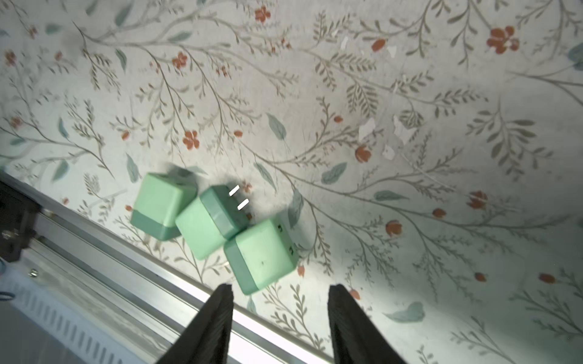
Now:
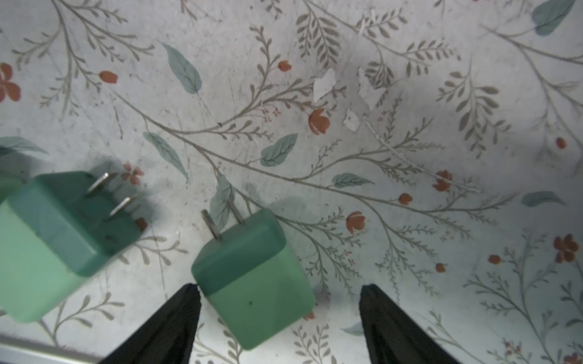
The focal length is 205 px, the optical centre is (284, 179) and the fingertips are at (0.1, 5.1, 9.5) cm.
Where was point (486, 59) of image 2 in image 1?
[517, 97]
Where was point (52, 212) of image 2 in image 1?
[216, 204]
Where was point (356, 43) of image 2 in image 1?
[390, 99]
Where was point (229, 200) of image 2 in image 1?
[300, 205]
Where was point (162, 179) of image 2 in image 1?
[261, 190]
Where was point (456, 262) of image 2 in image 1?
[498, 274]
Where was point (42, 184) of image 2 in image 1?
[213, 190]
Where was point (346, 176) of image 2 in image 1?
[385, 193]
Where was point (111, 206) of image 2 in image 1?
[237, 204]
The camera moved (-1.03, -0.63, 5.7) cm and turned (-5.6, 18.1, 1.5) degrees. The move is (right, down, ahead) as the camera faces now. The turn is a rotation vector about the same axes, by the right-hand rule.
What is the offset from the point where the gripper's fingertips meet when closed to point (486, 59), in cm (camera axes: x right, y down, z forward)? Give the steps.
Same point in image 1: (517, 97)
Lens distortion: small
Corrected for the turn = (517, 97) rotated by (5.6, -18.1, -1.5) degrees = (409, 92)
Shift in x = 409 − 486 = -77 px
Pixels from centre = 409 − 284 = 125 px
Depth = (focal length × move right − pixels from centre × move ahead) ÷ shift = (205 × (-1.03) − 125 × 5.7) ÷ (-77) = (-211.15 − 712.5) ÷ (-77) = -923.65 ÷ (-77) = 12.0 cm
Right of the camera ≈ 12.0 cm
Down from the camera ≈ -6.6 cm
Offset = (right, down, depth) − fingertips = (12.0, -6.6, 12.0) − (0.1, 5.1, 9.5) = (11.9, -11.7, 2.5) cm
Would closing now pinch that exact spot? no
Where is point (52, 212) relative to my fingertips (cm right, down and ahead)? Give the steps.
Same point in image 1: (216, 204)
Lens distortion: small
Corrected for the turn = (216, 204) rotated by (5.6, -18.1, -1.5) degrees = (134, 189)
Shift in x = 134 − 52 = 82 px
Pixels from centre = 134 − 284 = -150 px
Depth = (focal length × move right − pixels from centre × move ahead) ÷ shift = (205 × (-1.03) − (-150) × 5.7) ÷ 82 = (-211.15 − (-855)) ÷ 82 = 643.85 ÷ 82 = 7.9 cm
Right of the camera = (x − centre x) × depth ÷ focal length = (52 − 284) × 7.9 ÷ 205 = -8.9 cm
Down from the camera = (y − centre y) × depth ÷ focal length = (212 − 179) × 7.9 ÷ 205 = 1.3 cm
Offset = (right, down, depth) − fingertips = (-8.9, 1.3, 7.9) − (0.1, 5.1, 9.5) = (-9.0, -3.8, -1.6) cm
Would closing now pinch that exact spot? no
